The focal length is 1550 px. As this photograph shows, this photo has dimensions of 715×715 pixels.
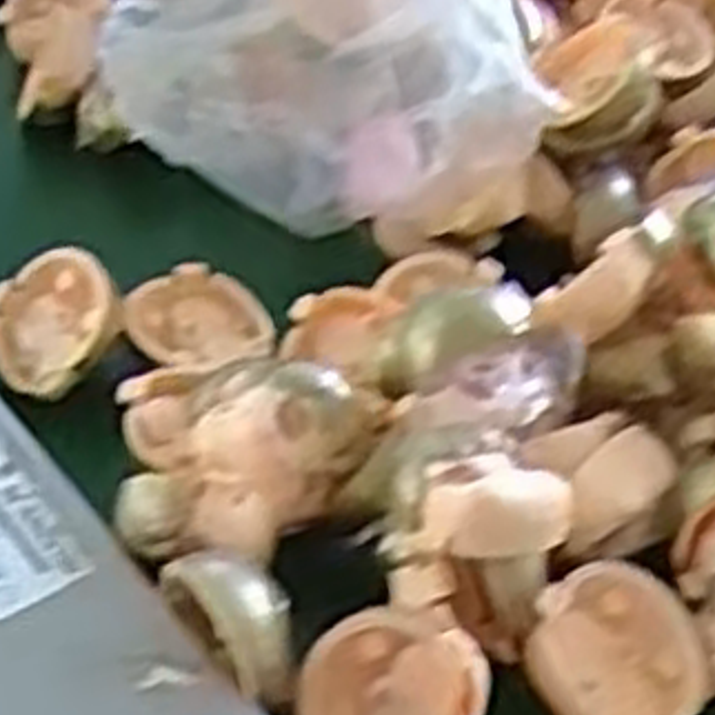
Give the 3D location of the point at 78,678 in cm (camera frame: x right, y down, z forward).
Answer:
(-7.2, 8.3, 41.2)

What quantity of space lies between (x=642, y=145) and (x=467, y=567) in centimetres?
22.7

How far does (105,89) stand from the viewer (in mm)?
587

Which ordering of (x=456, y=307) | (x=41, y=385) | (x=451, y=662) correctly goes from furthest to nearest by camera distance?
(x=41, y=385) > (x=456, y=307) > (x=451, y=662)

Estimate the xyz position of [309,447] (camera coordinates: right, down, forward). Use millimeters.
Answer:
(-14, 26, 460)

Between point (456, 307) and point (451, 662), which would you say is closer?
point (451, 662)

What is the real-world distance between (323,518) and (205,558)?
5.1 centimetres

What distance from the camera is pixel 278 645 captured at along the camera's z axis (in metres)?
0.420

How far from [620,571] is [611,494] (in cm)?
2.3

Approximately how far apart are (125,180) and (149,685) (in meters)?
0.250

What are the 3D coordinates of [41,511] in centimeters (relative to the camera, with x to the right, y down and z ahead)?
(-9.1, 4.4, 45.2)

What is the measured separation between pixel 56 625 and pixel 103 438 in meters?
0.085

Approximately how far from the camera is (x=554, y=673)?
0.436m

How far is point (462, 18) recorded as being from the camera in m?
0.539

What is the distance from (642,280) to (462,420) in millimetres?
80

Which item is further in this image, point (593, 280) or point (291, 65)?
point (291, 65)

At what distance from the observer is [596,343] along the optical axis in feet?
1.631

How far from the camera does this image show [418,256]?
1.782ft

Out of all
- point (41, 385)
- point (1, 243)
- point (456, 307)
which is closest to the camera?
point (456, 307)

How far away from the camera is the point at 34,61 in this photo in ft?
2.087

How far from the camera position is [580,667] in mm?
436

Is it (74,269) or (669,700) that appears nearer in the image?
(669,700)

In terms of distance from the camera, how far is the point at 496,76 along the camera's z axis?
531mm
